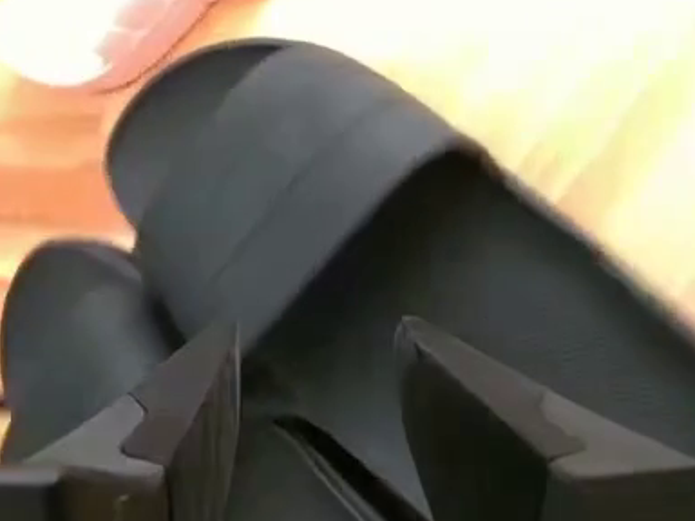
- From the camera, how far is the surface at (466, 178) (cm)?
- That's 15.6 centimeters.
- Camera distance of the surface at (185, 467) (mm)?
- Looks like 63 millimeters.
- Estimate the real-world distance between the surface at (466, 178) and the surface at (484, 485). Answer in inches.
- It comes to 3.7 inches.
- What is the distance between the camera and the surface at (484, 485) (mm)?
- 76 millimeters or so.
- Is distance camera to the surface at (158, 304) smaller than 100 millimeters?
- nope
